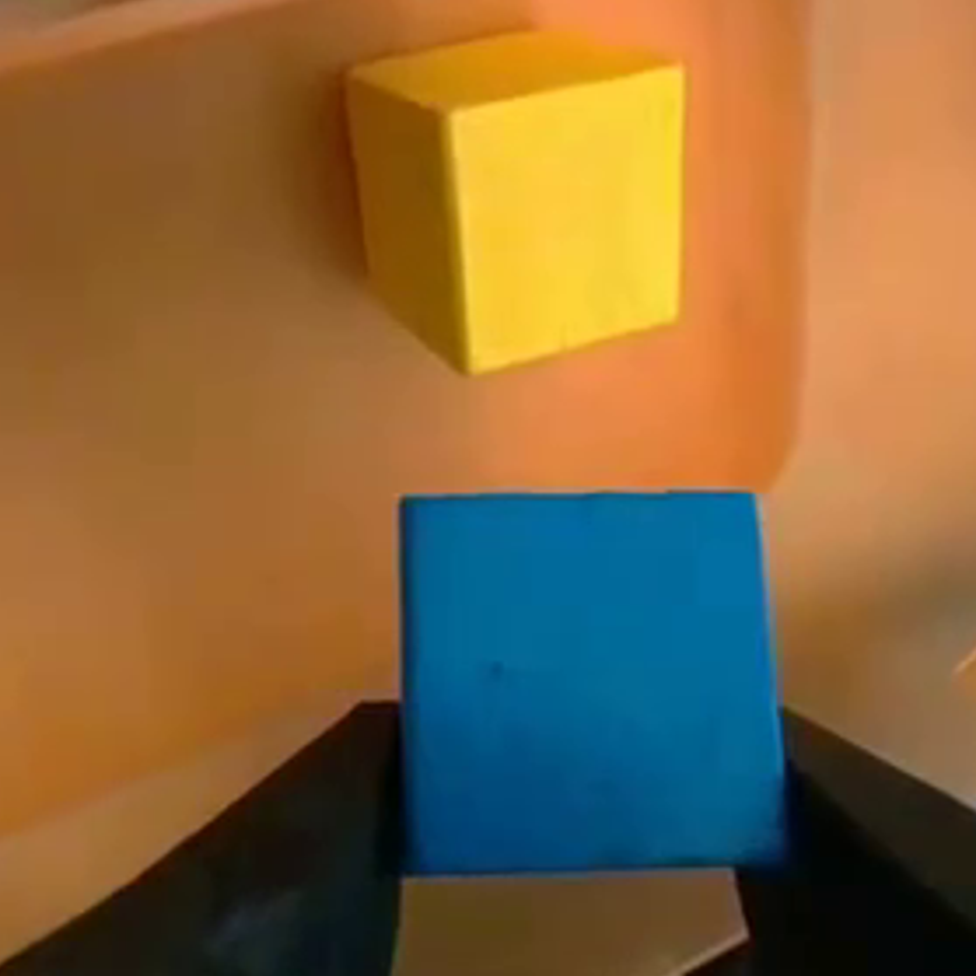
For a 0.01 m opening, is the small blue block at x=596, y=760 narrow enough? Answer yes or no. no
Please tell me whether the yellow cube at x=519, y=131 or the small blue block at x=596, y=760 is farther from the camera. the yellow cube
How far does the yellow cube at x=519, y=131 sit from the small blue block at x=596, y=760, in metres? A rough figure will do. approximately 0.07 m
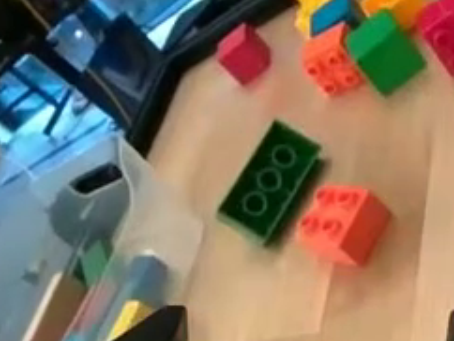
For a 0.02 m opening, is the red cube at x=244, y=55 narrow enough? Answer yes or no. no
